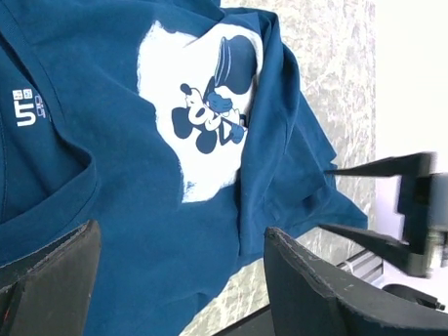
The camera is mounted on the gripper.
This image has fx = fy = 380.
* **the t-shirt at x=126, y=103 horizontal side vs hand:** left
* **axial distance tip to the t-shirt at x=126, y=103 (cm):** 15.5
